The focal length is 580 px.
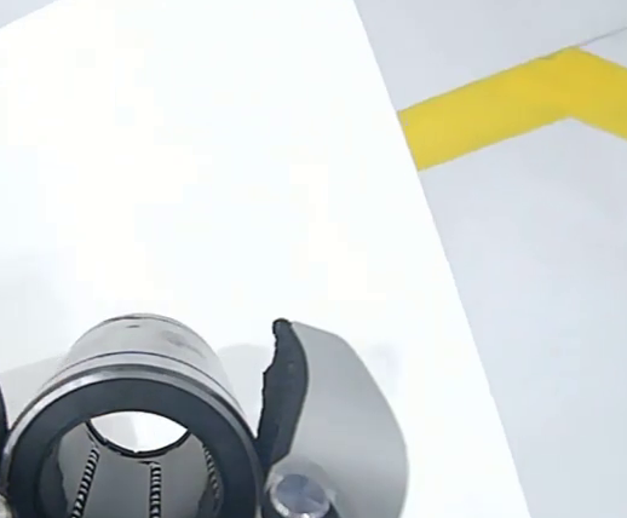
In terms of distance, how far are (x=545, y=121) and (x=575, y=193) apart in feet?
0.38

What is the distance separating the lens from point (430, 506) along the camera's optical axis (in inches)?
12.56

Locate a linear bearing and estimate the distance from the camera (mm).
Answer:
[125,499], 112 mm

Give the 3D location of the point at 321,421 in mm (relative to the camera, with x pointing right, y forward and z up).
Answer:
(1, 91, -25)

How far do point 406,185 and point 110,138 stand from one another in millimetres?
170

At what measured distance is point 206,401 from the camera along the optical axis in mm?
98

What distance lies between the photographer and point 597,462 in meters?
0.92

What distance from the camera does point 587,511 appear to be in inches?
35.57

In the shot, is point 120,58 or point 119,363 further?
point 120,58

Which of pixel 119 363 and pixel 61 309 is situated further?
pixel 61 309

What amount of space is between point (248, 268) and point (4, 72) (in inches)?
7.80

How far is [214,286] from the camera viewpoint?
330 mm

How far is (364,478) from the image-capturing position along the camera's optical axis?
8.7 cm

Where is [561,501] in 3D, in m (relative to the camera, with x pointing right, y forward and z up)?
(0.367, 0.904, -0.360)

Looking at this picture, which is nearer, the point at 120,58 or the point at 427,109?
the point at 120,58

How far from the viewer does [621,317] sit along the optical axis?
3.145 ft

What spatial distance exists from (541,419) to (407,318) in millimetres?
691

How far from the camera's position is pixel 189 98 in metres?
0.35
